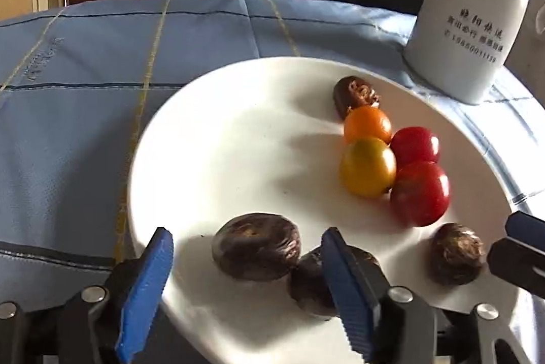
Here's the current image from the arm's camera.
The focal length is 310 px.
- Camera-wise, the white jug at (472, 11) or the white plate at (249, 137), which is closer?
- The white plate.
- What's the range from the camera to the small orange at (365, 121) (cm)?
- Approx. 20.1 centimetres.
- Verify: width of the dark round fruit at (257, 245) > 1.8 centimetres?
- Yes.
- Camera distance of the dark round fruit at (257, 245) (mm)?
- Approx. 135 millimetres.
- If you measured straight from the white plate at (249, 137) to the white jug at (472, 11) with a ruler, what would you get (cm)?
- Approx. 30.2 centimetres.
